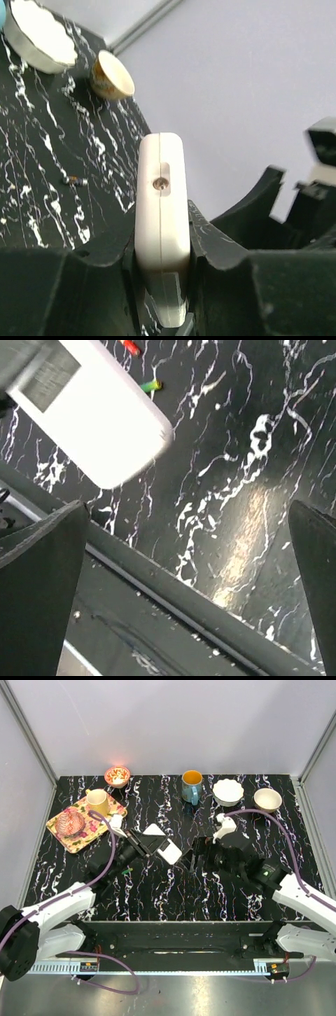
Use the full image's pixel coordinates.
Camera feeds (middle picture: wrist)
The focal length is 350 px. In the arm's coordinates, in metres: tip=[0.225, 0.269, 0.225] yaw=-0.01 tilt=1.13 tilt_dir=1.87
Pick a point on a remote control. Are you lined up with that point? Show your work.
Remote control: at (90, 397)
Where the gripper would land if lowered straight down: (314, 518)
Gap right in the picture ≈ -0.040 m
Gap up in the picture ≈ 0.053 m
Picture right, in the arm's axes = (cos(yaw), sin(yaw)) = (cos(-0.01), sin(-0.01)) = (1.000, -0.010)
Picture up, in the arm's axes = (-sin(yaw), cos(yaw)) = (0.010, 1.000)
Move = gap right × picture right + gap up × picture up = -0.040 × (1.000, -0.010) + 0.053 × (0.010, 1.000) = (-0.039, 0.053) m
Target = tip + move = (0.225, 0.269) + (-0.039, 0.053) = (0.186, 0.322) m
Length of the move = √((-0.039)² + 0.053²) = 0.066 m
Lined up (within 0.02 m)? 0.066 ≥ 0.02, so no
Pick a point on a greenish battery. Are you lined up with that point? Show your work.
Greenish battery: at (151, 386)
Where the gripper would land if lowered straight down: (314, 518)
Gap right in the picture ≈ -0.180 m
Gap up in the picture ≈ 0.163 m
Picture right, in the arm's axes = (cos(yaw), sin(yaw)) = (cos(-0.01), sin(-0.01)) = (1.000, -0.010)
Picture up, in the arm's axes = (-sin(yaw), cos(yaw)) = (0.010, 1.000)
Move = gap right × picture right + gap up × picture up = -0.180 × (1.000, -0.010) + 0.163 × (0.010, 1.000) = (-0.178, 0.165) m
Target = tip + move = (0.225, 0.269) + (-0.178, 0.165) = (0.047, 0.434) m
Length of the move = √((-0.178)² + 0.165²) = 0.243 m
Lined up (within 0.02 m)? 0.243 ≥ 0.02, so no
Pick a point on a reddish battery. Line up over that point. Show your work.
Reddish battery: at (128, 343)
Where the gripper would land if lowered straight down: (314, 518)
Gap right in the picture ≈ -0.213 m
Gap up in the picture ≈ 0.229 m
Picture right, in the arm's axes = (cos(yaw), sin(yaw)) = (cos(-0.01), sin(-0.01)) = (1.000, -0.010)
Picture up, in the arm's axes = (-sin(yaw), cos(yaw)) = (0.010, 1.000)
Move = gap right × picture right + gap up × picture up = -0.213 × (1.000, -0.010) + 0.229 × (0.010, 1.000) = (-0.211, 0.231) m
Target = tip + move = (0.225, 0.269) + (-0.211, 0.231) = (0.014, 0.500) m
Length of the move = √((-0.211)² + 0.231²) = 0.313 m
Lined up to begin with (within 0.02 m)? 0.313 ≥ 0.02, so no
